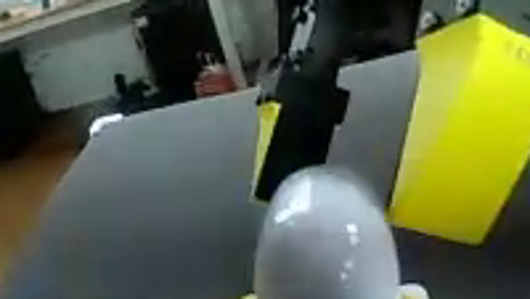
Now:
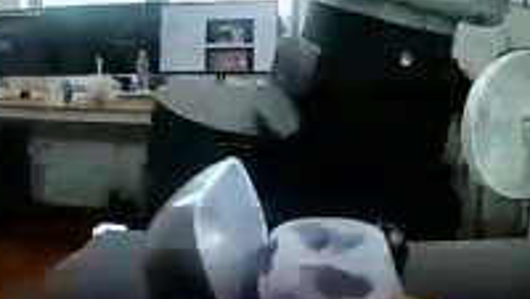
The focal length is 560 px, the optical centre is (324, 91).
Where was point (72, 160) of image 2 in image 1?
[70, 60]
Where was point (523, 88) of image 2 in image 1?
out of view
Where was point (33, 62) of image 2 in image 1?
out of view
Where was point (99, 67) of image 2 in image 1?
out of view
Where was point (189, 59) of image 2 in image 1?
out of view
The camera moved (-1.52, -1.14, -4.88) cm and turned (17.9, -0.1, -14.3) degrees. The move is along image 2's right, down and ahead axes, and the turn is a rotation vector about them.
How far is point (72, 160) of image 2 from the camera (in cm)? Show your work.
Match in image 1: (70, 60)
Lens distortion: too large to triangulate
Depth ≈ 289.7 cm
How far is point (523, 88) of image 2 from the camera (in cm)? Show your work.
Match in image 1: out of view, so can't triangulate
Depth ≈ 115.6 cm
